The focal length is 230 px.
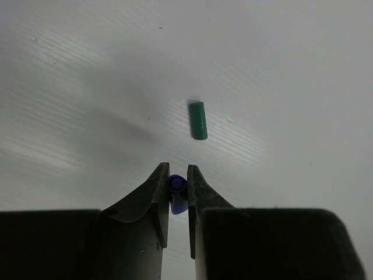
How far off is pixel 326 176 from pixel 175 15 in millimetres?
230

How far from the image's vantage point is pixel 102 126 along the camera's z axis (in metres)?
0.171

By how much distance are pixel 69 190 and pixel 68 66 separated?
9.1 cm

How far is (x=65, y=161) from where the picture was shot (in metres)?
0.169

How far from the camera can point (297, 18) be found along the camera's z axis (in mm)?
197

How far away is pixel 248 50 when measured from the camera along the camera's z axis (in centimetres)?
19.1

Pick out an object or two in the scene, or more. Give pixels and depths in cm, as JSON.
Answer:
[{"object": "green cap", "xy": [198, 120], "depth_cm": 18.6}, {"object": "blue cap", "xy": [178, 195], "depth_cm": 12.6}]

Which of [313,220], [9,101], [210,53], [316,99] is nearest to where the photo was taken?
[313,220]

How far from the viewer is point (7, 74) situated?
0.145 meters

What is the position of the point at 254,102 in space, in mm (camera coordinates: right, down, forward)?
(59, -37, 204)

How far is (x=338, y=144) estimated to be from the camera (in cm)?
24.9

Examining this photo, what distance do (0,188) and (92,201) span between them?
0.062 m

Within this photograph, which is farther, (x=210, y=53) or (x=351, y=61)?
(x=351, y=61)

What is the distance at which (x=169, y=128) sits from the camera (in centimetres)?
18.7

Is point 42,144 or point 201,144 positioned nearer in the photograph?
point 42,144

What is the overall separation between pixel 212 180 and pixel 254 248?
0.183 meters

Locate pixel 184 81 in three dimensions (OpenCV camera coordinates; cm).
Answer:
(-0.3, -4.9, 18.1)

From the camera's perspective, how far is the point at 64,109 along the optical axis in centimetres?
16.0
